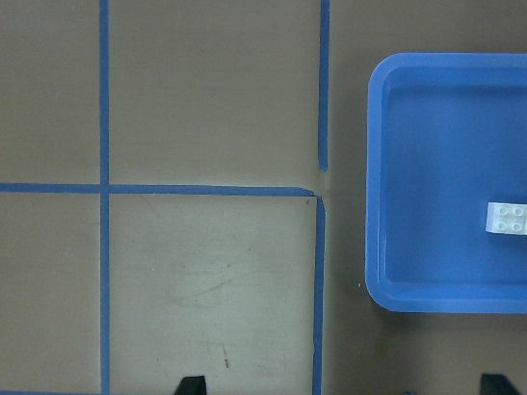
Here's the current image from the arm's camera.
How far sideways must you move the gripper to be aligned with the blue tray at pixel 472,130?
6.4 in to the right, approximately.
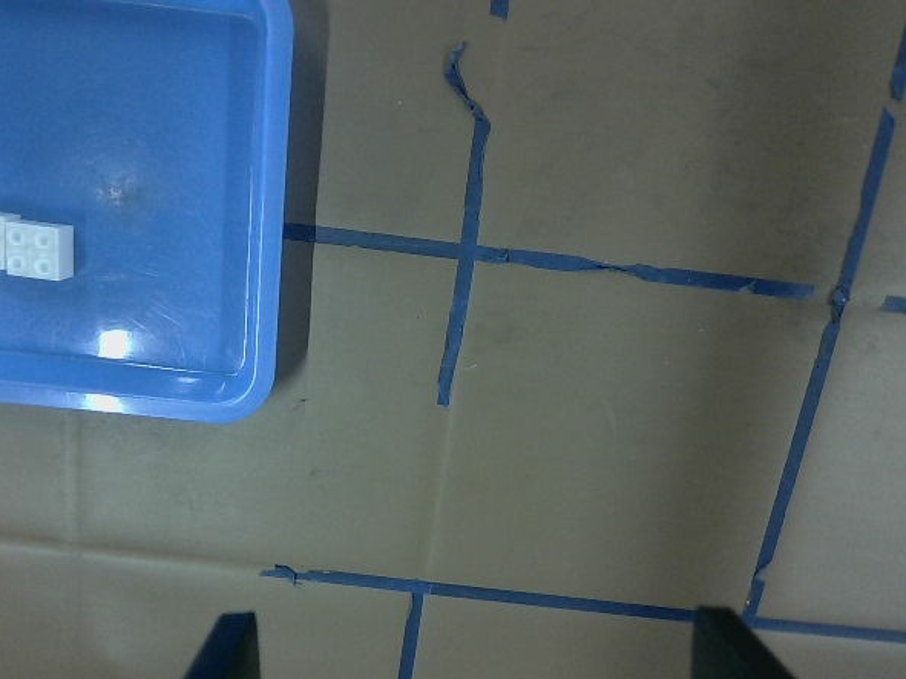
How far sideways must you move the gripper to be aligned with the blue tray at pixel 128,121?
7.4 in to the left, approximately.
